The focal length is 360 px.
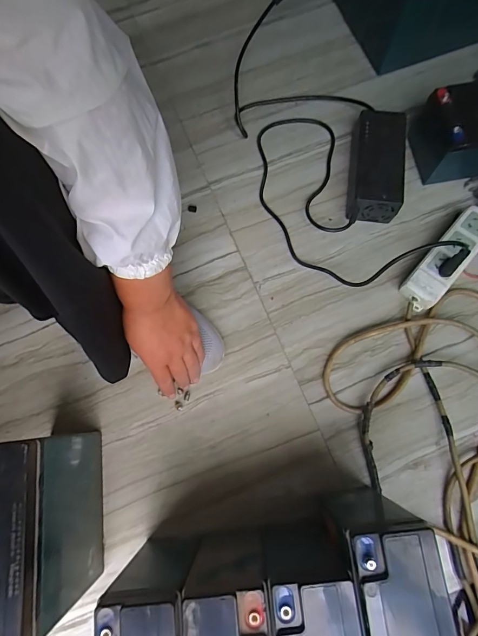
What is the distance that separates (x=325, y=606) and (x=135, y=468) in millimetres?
290

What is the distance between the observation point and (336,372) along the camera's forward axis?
0.518m

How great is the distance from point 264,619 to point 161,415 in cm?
27.0

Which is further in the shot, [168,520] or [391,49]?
[391,49]

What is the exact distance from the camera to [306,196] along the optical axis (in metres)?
0.600

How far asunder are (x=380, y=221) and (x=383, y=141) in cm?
12.2

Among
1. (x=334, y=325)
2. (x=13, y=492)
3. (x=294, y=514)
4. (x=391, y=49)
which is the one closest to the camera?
(x=13, y=492)

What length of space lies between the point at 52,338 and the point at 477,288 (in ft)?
2.138

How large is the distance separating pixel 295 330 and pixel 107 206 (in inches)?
13.51

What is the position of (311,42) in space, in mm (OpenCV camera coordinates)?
(140, -536, 697)

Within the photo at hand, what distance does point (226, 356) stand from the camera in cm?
52.9

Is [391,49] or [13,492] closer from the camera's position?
[13,492]

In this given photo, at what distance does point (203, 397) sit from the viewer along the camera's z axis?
512mm

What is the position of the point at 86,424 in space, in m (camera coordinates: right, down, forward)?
(-0.217, 0.151, 0.510)

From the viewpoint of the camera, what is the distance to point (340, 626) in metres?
0.295

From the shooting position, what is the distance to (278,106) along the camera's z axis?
658 mm

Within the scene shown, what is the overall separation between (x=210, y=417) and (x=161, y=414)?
69mm

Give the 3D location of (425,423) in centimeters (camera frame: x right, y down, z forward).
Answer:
(25.9, 14.7, 49.8)

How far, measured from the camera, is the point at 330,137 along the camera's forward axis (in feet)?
2.096

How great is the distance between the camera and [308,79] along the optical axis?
27.15 inches

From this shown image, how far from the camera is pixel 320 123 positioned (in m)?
0.652

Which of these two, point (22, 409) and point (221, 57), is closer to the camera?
point (22, 409)

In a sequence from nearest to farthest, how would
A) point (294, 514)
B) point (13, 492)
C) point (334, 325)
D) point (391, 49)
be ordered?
point (13, 492) → point (294, 514) → point (334, 325) → point (391, 49)
